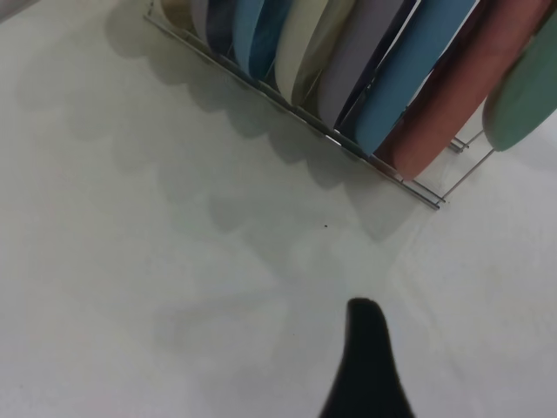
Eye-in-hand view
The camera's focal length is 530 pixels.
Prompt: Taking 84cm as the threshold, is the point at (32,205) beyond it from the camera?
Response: no

